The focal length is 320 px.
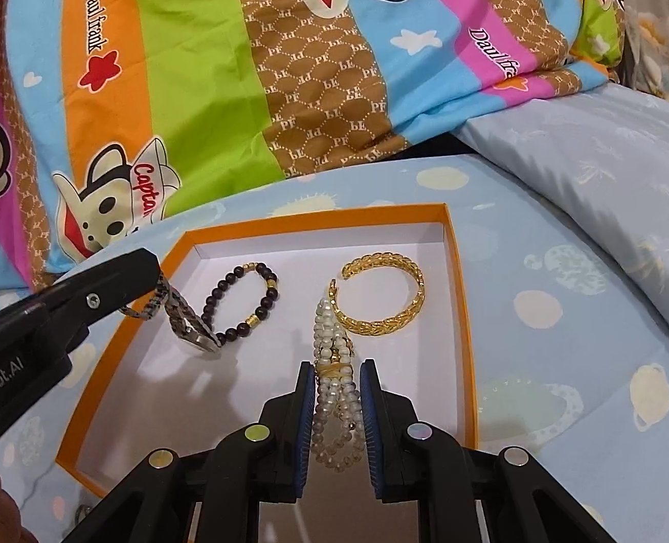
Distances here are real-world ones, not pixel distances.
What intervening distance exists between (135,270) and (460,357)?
0.142 metres

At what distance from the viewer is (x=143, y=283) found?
0.111 metres

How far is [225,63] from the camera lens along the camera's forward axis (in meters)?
0.307

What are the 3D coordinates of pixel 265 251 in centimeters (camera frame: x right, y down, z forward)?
(-5.2, -1.6, 23.9)

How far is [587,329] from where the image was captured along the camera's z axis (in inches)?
5.17

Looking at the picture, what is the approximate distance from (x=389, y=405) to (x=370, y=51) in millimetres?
385

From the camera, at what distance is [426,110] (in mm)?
313

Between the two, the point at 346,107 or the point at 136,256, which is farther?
the point at 346,107

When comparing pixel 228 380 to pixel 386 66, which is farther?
pixel 386 66

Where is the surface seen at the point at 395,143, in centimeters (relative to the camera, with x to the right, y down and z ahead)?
(6.5, -13.9, 31.9)

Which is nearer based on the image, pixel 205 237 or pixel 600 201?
pixel 600 201

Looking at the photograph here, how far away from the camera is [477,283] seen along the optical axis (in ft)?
0.579

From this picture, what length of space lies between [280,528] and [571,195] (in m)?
0.272

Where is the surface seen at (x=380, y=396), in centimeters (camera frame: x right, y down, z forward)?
(1.4, 3.8, 9.1)

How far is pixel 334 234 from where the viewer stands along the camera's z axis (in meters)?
0.220

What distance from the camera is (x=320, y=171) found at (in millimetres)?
345

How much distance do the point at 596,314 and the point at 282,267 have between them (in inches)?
8.25

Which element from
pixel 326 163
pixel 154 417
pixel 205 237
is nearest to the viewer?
pixel 154 417

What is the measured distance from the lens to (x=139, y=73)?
0.300 metres

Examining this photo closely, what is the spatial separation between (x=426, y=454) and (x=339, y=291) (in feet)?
0.436

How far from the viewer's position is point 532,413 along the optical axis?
0.364ft

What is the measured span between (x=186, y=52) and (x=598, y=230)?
0.471 metres

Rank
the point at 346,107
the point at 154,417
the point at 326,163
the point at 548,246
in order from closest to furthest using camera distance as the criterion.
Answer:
the point at 154,417 → the point at 548,246 → the point at 346,107 → the point at 326,163
